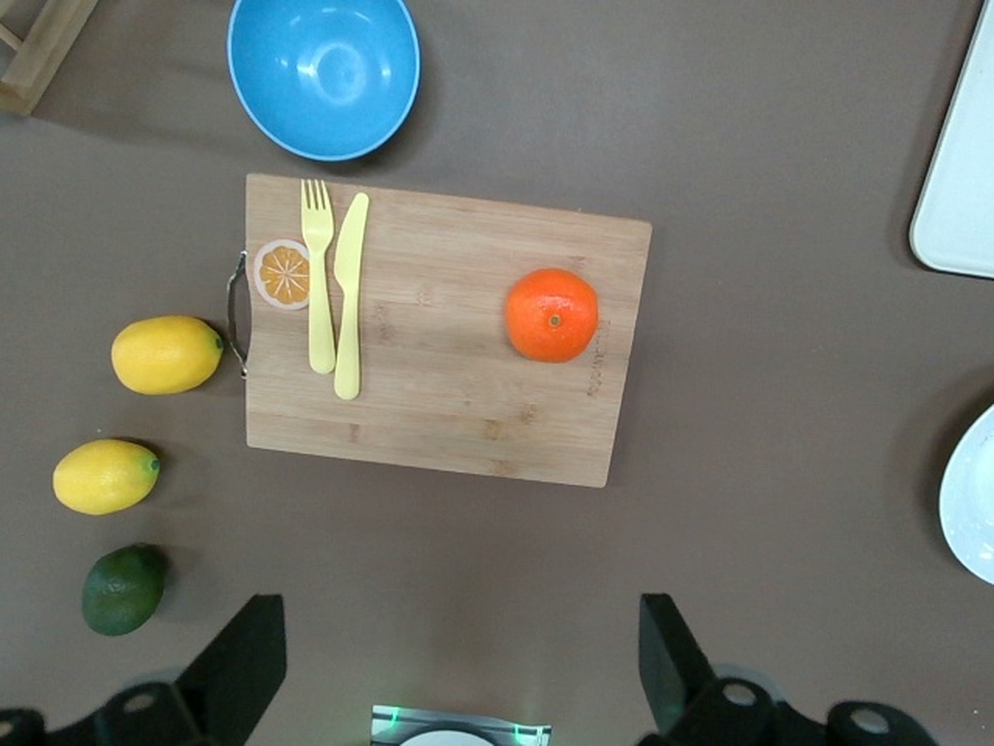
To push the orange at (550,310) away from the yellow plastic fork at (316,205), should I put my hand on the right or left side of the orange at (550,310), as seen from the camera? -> Left.
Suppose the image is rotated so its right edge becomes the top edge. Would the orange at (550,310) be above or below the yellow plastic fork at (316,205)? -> Above.
